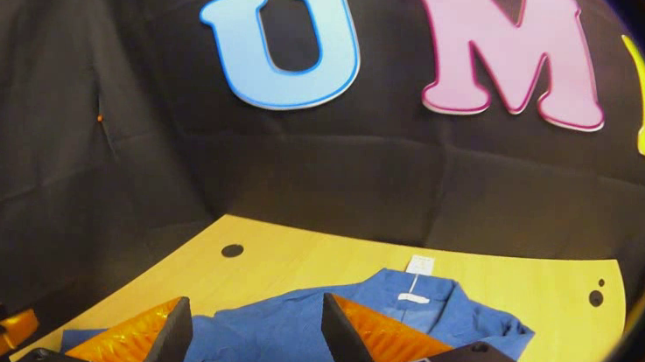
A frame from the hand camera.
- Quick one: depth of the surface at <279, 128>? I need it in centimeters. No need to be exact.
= 57
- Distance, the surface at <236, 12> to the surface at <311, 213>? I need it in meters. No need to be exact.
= 0.53
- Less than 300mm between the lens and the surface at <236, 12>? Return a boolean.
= False
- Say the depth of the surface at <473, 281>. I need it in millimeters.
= 448
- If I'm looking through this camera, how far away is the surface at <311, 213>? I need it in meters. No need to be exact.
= 0.65
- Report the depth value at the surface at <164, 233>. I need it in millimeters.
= 784
